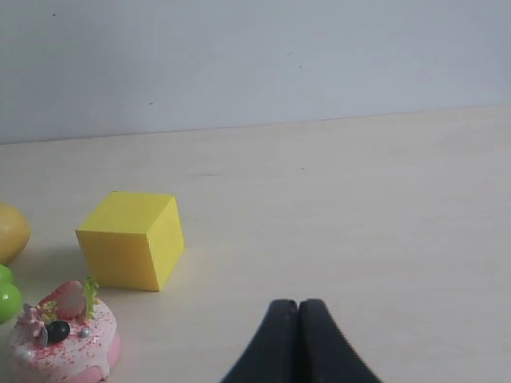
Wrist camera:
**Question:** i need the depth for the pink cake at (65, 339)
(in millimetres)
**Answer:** 298 millimetres

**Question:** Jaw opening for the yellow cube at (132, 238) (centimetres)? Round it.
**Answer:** 9 centimetres

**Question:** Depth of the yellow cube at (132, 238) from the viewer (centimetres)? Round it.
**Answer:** 36 centimetres

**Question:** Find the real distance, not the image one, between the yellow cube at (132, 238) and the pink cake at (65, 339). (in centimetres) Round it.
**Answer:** 9 centimetres

